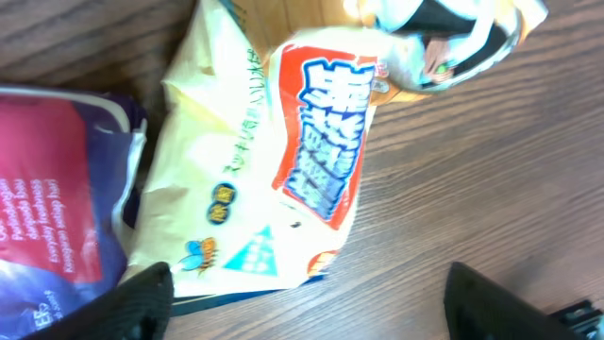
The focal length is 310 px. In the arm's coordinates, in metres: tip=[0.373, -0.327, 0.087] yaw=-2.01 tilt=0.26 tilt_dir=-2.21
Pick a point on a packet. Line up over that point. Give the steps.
Packet: at (72, 132)
Going straight down, the gripper lands at: (261, 153)
Error right in the picture: about -0.068 m
Error up in the picture: about 0.035 m
Picture right, in the arm's axes = (cos(yaw), sin(yaw)) = (cos(-2.01), sin(-2.01)) = (-0.425, -0.905)
Picture up, in the arm's axes = (-sin(yaw), cos(yaw)) = (0.905, -0.425)
Move = error right * picture right + error up * picture up = -0.068 * (-0.425, -0.905) + 0.035 * (0.905, -0.425) = (0.061, 0.047) m
Goal = tip + move = (0.373, -0.327) + (0.061, 0.047) = (0.434, -0.280) m
Length of the move = sqrt(0.061^2 + 0.047^2) = 0.077 m
Lined up before moving (within 0.02 m)? 0.077 >= 0.02, so no
